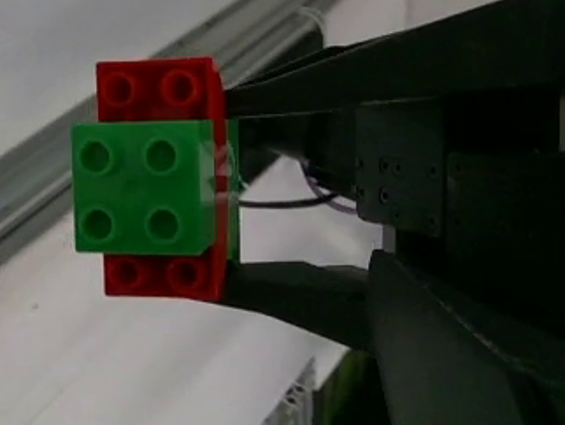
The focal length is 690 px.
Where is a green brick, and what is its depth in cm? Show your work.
Position in the image: (143, 176)
Opposite edges: (143, 122), (143, 253)
Apparent size = 253 - 122 = 131 px
True size ~ 3.2 cm
Distance from the camera = focal length * true size / apparent size = 690 * 3.2 / 131 = 16.9 cm
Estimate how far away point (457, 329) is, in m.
0.096
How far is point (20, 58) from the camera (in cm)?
39.7
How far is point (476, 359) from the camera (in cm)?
8.8
